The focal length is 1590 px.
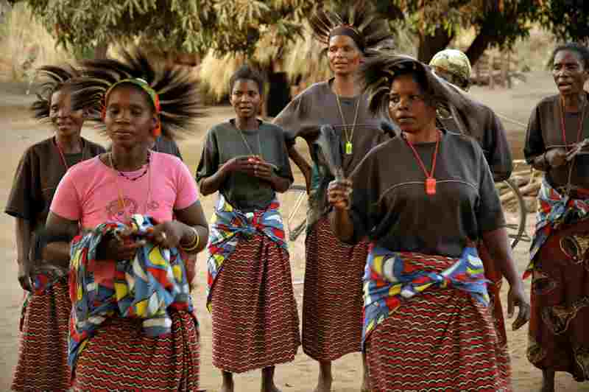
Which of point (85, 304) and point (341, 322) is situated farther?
point (341, 322)

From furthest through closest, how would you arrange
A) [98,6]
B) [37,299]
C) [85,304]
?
[98,6]
[37,299]
[85,304]

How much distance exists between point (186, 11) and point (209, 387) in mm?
13974

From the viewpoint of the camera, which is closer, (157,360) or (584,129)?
(157,360)

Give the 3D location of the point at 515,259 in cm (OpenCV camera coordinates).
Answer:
(216, 61, 1554)

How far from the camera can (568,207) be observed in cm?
870

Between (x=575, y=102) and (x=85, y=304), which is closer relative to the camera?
(x=85, y=304)

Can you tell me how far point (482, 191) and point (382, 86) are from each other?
0.66 metres

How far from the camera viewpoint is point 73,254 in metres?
5.59

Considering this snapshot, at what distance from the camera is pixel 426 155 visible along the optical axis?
6.06m

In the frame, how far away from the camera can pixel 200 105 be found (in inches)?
266

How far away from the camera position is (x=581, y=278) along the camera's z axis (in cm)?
889

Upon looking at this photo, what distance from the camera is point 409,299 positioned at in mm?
5959

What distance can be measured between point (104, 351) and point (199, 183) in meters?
3.22

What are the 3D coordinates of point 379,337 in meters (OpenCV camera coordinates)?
(0.32, 0.53, 6.02)

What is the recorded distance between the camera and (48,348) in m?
8.03

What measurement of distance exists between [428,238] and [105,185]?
121 cm

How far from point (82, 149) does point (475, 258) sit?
8.71ft

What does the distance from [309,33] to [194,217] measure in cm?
2367

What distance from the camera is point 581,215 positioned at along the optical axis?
8.65 meters

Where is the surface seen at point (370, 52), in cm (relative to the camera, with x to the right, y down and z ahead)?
(43, -81, 894)

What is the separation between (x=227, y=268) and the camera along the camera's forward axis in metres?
8.80

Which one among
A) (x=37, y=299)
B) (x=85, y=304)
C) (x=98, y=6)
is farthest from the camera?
(x=98, y=6)
